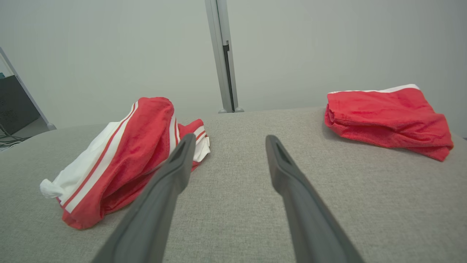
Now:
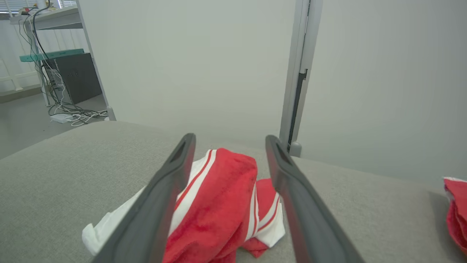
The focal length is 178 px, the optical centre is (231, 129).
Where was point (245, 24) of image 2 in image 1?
[163, 9]
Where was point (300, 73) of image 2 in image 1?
[223, 46]
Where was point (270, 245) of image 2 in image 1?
[198, 160]
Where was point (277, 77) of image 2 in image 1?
[205, 53]
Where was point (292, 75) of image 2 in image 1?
[217, 48]
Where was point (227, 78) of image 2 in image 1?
[162, 64]
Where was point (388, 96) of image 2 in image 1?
[295, 50]
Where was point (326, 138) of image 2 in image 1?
[261, 98]
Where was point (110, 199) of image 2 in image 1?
hidden
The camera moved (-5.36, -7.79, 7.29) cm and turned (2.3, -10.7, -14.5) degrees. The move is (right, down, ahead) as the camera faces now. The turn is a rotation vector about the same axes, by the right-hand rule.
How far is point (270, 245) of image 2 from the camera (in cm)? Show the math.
In image 1: (198, 160)
Lens distortion: small
With the camera's turn undone = (198, 160) rotated by (-2.3, 10.7, 14.5) degrees = (224, 162)
Disparity in y = 162 − 245 = -83 px
Pixels from centre = 162 − 129 = 33 px
Depth = (focal length × move down − pixels from centre × move ahead) / disparity = (178 × (-7.79) − 33 × 7.29) / (-83) = (-1386.62 − 240.57) / (-83) = -1627.19 / (-83) = 19.6 cm
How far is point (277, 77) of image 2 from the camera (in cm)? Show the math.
In image 1: (205, 53)
Lens distortion: small
With the camera's turn undone = (205, 53) rotated by (-2.3, 10.7, 14.5) degrees = (257, 61)
Disparity in x = 257 − 277 = -20 px
Pixels from centre = 257 − 231 = 26 px
Depth = (focal length × move right − pixels from centre × move ahead) / disparity = (178 × (-5.36) − 26 × 7.29) / (-20) = (-954.08 − 189.54) / (-20) = -1143.62 / (-20) = 57.2 cm
